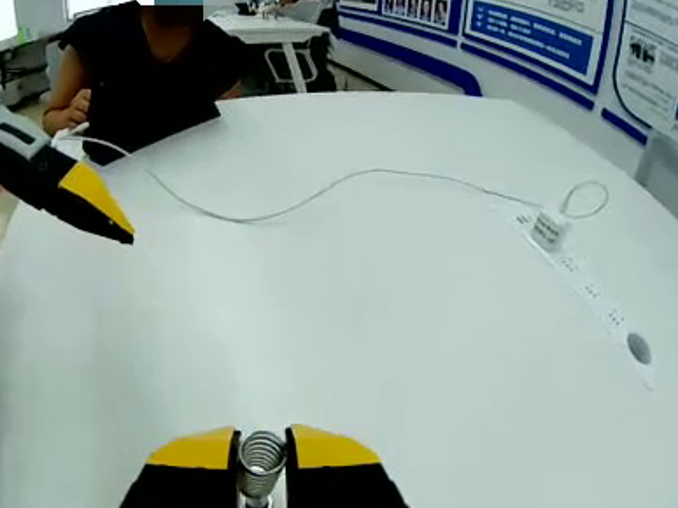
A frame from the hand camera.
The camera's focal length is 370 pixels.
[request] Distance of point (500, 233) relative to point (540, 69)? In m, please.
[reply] About 2.186 meters
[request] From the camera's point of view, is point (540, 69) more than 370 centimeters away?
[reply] No
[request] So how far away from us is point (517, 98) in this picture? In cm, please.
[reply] About 214.6 centimeters
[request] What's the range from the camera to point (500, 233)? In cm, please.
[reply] About 38.8 centimeters
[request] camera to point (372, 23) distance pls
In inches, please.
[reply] About 133.1 inches
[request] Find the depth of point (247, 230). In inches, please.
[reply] About 13.2 inches
